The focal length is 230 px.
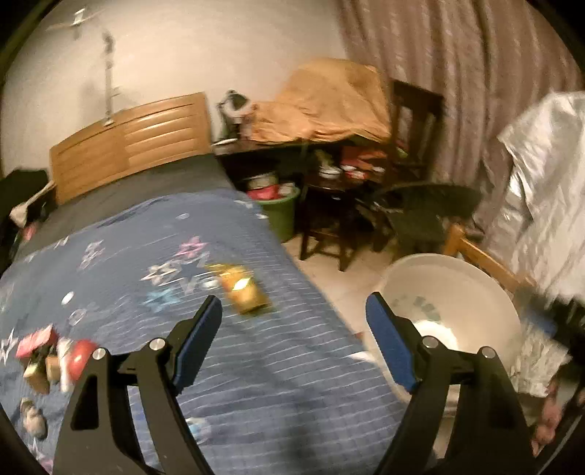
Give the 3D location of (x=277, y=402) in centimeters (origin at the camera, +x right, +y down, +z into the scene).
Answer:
(-1.7, 15.4, 17.4)

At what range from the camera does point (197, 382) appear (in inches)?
7.62

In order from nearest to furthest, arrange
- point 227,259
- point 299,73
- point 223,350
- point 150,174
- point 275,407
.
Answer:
point 275,407
point 223,350
point 227,259
point 150,174
point 299,73

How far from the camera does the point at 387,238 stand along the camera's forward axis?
1.35 meters

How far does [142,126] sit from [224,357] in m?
1.78

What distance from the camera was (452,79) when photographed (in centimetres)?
67.0

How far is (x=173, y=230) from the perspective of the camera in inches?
20.59

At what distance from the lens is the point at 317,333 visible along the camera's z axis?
0.836 feet

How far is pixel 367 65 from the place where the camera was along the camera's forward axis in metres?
1.21

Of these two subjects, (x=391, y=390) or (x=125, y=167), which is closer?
(x=391, y=390)

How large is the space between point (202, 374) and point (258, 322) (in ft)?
0.33

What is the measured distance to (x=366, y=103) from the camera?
112.3 cm

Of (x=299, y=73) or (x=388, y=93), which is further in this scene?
(x=299, y=73)

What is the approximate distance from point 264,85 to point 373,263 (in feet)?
5.33

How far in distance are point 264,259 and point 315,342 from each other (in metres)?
0.20

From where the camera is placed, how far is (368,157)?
1211 millimetres

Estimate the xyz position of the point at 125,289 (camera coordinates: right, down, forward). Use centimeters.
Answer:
(-32.7, 9.3, 33.6)

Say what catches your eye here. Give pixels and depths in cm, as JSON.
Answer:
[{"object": "yellow wrapper", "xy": [243, 291], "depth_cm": 28.7}, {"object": "bed", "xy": [256, 365], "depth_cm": 21.6}]
